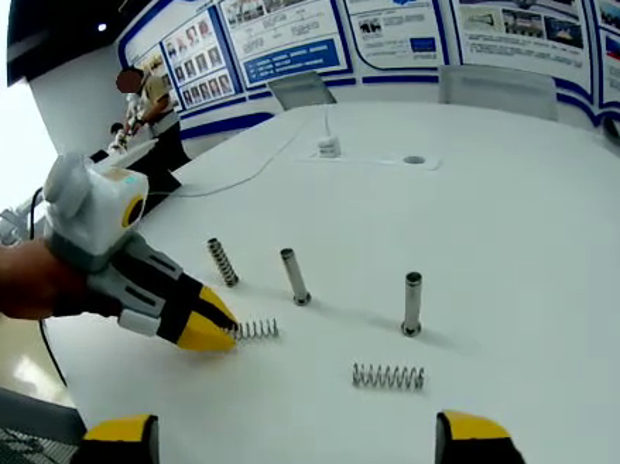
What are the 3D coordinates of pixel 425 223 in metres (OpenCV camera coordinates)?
(0.138, -0.013, 0.337)

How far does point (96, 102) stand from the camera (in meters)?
3.256

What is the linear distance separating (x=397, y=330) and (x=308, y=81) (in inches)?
70.39

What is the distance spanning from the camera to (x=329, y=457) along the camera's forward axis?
14.8 cm

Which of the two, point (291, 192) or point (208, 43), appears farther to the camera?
point (208, 43)

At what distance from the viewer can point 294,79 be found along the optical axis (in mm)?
1609

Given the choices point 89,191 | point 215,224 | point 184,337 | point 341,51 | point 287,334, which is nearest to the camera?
point 89,191

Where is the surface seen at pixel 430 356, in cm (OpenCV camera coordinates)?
(9.2, 9.0, 19.7)

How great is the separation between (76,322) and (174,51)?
365.5cm

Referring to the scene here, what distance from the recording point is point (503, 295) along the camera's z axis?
22.5 cm

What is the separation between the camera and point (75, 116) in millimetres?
3037

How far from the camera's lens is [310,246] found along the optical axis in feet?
1.140

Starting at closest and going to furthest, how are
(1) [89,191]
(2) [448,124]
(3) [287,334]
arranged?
(1) [89,191] < (3) [287,334] < (2) [448,124]

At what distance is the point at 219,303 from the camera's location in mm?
248

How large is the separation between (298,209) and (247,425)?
30.6 centimetres

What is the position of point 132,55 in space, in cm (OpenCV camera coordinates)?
(-249.2, -271.4, 320.6)

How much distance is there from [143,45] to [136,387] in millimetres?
4414

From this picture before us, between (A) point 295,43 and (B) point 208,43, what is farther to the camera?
(B) point 208,43

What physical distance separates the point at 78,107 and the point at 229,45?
2.547 metres

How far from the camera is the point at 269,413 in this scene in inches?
7.20

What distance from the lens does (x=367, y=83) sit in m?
2.110

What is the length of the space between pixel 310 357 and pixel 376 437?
0.085 m

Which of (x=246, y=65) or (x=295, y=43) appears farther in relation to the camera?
(x=246, y=65)
